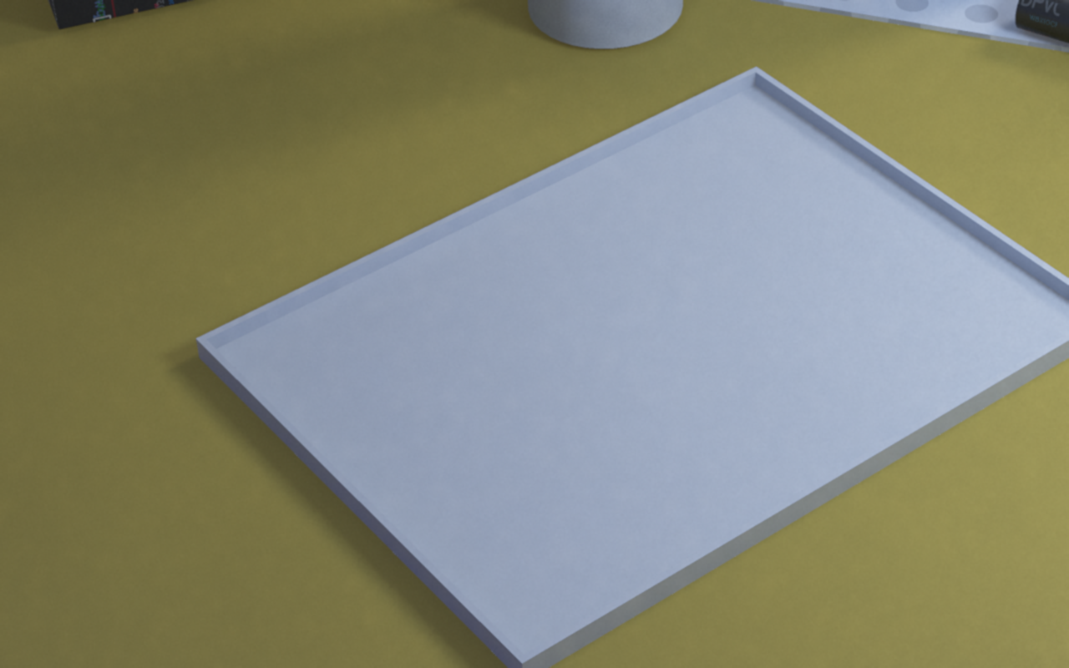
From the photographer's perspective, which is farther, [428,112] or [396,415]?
[428,112]

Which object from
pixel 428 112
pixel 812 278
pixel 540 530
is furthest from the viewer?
pixel 428 112

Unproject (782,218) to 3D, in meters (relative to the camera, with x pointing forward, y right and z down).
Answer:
(1.074, 0.108, -0.051)

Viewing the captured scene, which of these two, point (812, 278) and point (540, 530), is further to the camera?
point (812, 278)

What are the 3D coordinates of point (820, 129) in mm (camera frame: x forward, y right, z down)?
(1121, 131, -93)

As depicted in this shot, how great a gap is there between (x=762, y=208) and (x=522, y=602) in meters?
0.25

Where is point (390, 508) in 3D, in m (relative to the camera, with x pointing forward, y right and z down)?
(0.948, -0.056, 0.067)

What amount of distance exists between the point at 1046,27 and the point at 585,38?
217 millimetres

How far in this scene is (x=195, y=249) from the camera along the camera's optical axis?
42.39 inches

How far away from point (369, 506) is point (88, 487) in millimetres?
116

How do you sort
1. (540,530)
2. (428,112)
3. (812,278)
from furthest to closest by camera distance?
(428,112) → (812,278) → (540,530)

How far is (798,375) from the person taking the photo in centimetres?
99.7

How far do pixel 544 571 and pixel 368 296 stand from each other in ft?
0.58

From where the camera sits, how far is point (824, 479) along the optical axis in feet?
3.09

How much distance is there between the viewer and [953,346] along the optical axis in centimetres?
100.6

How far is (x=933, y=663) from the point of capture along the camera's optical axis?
0.88m

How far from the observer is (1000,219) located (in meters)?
1.07

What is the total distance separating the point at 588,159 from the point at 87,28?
0.28m

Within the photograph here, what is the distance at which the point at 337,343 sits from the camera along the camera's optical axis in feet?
3.35

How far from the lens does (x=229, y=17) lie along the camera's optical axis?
121.3 centimetres

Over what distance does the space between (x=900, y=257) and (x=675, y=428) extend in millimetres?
144

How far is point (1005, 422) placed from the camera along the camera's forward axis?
0.98 metres

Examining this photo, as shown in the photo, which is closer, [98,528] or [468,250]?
[98,528]
